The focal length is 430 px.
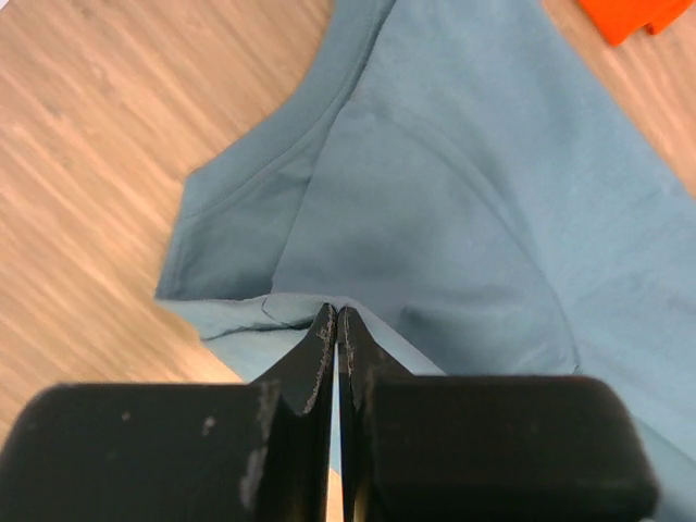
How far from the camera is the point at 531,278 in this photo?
271mm

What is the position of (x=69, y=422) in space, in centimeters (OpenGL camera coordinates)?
(-2.1, -1.2, -3.2)

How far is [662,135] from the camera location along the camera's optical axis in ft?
0.853

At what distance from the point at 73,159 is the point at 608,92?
0.314 meters

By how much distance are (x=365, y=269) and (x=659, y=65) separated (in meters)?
0.212

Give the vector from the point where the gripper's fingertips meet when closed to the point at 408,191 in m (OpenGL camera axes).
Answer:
(0.039, 0.061, -0.107)

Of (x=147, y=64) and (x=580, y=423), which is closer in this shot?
(x=580, y=423)

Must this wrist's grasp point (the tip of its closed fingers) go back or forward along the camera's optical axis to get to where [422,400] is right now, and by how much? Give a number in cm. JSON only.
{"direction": "back", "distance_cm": 11.6}

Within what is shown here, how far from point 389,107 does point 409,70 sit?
0.023 metres

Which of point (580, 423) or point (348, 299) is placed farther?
point (348, 299)

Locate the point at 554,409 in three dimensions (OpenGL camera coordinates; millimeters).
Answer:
(16, -11, -33)

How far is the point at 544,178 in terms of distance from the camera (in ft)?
0.842

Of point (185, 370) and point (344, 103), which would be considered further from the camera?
point (185, 370)

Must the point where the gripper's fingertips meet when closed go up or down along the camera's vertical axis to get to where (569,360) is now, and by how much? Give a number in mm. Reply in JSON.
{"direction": "down", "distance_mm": 47}

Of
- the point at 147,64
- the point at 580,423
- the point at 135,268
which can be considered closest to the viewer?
the point at 580,423

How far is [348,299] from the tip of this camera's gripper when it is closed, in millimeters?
111

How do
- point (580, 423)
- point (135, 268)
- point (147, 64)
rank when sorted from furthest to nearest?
point (135, 268) > point (147, 64) > point (580, 423)

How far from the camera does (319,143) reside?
0.813 ft

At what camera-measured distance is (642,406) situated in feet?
0.977

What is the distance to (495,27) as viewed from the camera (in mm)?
236

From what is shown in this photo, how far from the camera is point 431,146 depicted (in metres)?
0.250

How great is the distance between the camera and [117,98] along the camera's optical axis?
23.7 cm

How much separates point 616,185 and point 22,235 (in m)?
0.360

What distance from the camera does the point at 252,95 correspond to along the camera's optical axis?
240 millimetres

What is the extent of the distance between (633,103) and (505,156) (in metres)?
0.085

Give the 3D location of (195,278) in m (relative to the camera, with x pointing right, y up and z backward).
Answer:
(-0.094, -0.009, -0.260)

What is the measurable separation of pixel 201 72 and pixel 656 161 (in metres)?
0.274
